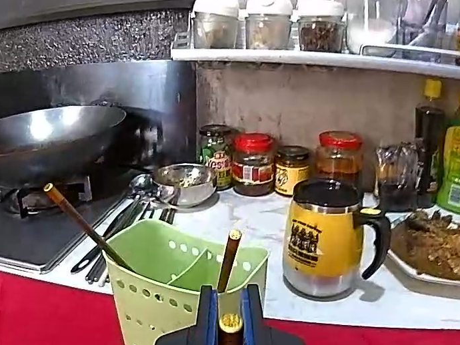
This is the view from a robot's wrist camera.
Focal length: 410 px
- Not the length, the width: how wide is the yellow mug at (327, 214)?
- ~12.6 cm
